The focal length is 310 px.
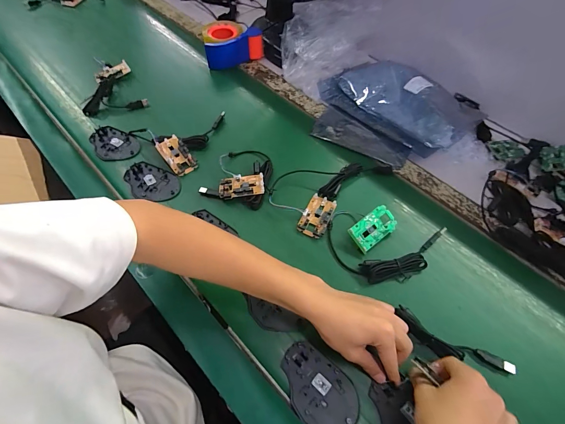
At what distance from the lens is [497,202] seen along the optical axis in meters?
0.553

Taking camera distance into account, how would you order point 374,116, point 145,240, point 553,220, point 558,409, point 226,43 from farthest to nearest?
point 226,43 > point 374,116 > point 553,220 > point 558,409 > point 145,240

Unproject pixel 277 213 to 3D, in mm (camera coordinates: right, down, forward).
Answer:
(-10, 3, 531)

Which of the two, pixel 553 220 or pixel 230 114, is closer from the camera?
pixel 553 220

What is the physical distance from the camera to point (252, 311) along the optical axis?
434mm

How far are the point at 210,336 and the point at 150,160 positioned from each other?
0.357 metres

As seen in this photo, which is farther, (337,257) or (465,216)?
(465,216)

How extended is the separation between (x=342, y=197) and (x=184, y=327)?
337 mm

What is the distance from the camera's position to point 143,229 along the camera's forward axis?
337 mm

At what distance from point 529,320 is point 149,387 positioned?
58.9 cm

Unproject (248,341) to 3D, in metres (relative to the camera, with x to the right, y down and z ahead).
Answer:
(-0.047, 0.177, 0.417)

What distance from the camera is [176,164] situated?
57.2cm

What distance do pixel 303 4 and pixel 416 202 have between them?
0.523 m

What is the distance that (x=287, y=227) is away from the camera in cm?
52.0

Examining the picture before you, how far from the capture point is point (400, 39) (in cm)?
74.4

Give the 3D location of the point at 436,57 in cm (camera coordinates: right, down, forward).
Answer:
(37.6, -37.9, 74.6)

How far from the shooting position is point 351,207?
1.793ft

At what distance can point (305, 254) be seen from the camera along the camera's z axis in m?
0.499

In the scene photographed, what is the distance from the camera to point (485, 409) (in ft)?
0.983

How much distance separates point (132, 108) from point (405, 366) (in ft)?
2.339

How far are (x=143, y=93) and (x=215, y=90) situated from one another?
0.564 ft

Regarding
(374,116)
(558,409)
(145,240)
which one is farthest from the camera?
(374,116)

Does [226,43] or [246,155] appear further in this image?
[226,43]
